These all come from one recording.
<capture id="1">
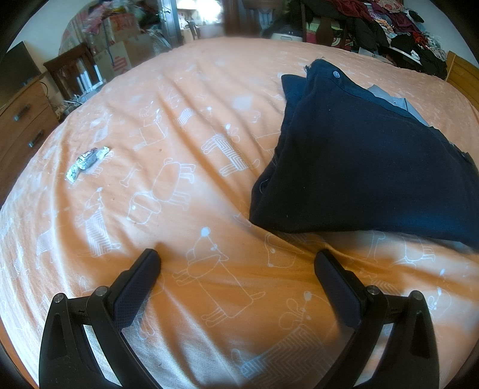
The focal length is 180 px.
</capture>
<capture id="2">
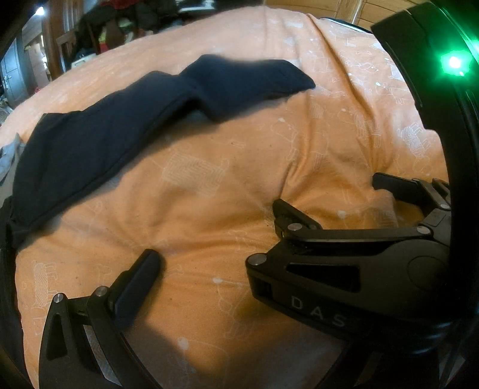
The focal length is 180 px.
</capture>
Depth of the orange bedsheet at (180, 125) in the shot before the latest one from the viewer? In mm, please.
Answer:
About 193mm.
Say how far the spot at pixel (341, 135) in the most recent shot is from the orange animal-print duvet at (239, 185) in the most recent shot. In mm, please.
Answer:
About 96mm.
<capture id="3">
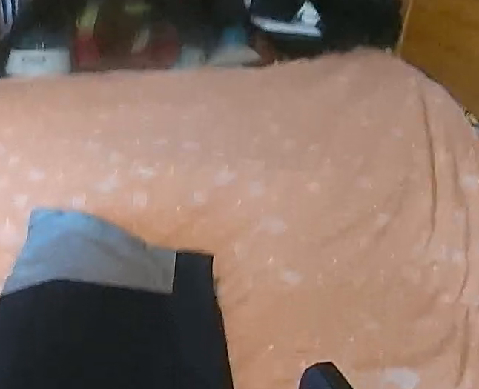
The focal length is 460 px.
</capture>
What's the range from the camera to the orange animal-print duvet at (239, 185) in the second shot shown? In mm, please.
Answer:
About 120mm.
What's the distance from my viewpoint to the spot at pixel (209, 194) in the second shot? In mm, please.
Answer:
About 118mm.
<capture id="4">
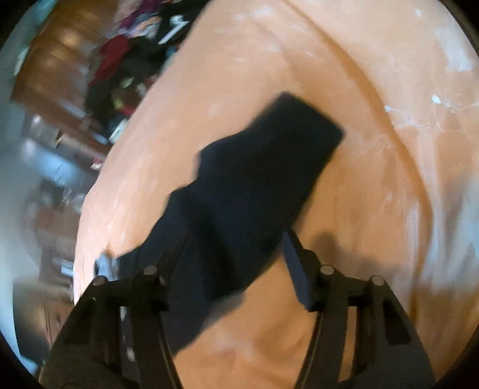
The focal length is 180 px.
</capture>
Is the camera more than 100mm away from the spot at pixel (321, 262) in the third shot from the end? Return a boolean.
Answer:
False
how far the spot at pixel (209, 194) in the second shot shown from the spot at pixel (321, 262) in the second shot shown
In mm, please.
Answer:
About 80mm.
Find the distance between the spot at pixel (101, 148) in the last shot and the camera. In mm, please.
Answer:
About 1678mm.
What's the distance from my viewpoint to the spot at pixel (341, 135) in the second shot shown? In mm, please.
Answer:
About 131mm.
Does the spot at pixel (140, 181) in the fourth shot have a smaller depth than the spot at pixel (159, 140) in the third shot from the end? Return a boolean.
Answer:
False
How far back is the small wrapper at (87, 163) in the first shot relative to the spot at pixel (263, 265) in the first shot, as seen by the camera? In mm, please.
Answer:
About 56mm.
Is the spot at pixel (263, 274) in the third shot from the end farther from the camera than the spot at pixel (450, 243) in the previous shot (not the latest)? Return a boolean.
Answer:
False
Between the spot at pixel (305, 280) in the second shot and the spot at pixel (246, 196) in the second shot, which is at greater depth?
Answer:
The spot at pixel (246, 196) in the second shot.
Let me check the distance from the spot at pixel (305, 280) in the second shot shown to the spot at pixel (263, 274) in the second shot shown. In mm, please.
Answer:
About 17mm.
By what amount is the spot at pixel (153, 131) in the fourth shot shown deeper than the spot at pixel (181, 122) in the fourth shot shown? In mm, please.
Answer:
About 97mm.
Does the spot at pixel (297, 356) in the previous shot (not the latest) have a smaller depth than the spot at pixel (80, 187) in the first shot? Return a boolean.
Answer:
False
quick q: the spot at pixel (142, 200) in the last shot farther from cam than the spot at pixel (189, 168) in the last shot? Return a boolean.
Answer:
True
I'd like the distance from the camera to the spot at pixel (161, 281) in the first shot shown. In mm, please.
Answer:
About 96mm.
